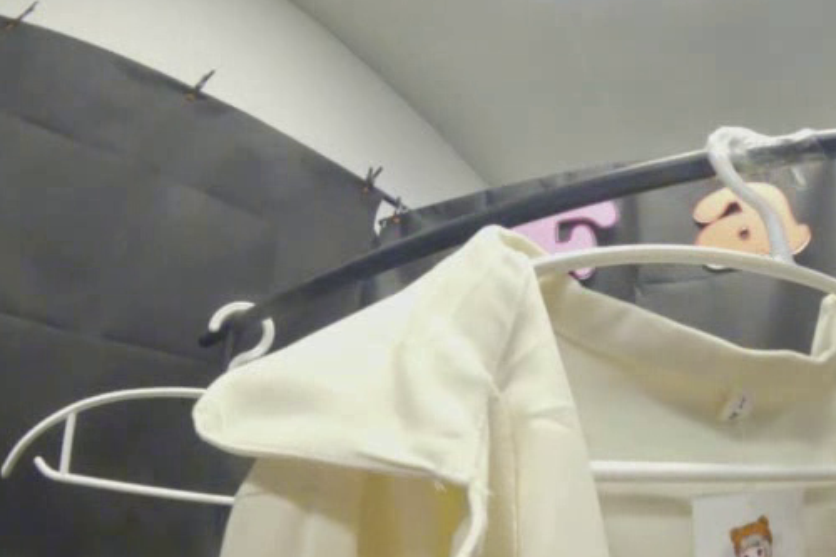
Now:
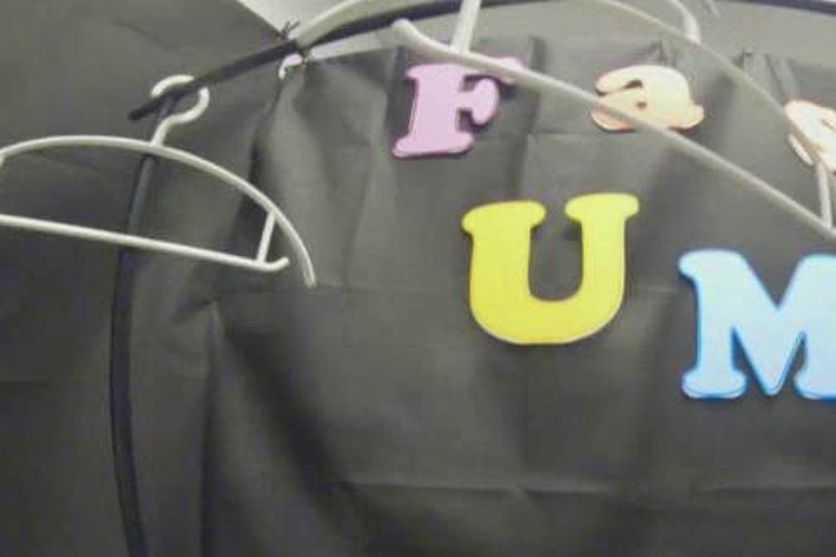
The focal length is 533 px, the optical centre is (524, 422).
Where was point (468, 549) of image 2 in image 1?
out of view
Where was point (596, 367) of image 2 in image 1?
hidden
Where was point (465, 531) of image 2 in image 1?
out of view
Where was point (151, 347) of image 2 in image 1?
hidden
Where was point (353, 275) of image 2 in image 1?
hidden
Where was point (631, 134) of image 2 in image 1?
[737, 274]
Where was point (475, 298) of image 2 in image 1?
hidden
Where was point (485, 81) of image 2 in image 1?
[579, 227]
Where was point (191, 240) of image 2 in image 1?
hidden
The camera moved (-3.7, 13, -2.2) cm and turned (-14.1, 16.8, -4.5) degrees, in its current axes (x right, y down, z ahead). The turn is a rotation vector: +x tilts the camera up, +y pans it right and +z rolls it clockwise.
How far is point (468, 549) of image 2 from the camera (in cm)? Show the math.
In image 1: out of view, so can't triangulate
Depth by eye ≈ 81.7 cm
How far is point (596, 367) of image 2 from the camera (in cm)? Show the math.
In image 1: hidden, so can't triangulate
Depth by eye ≈ 85.9 cm
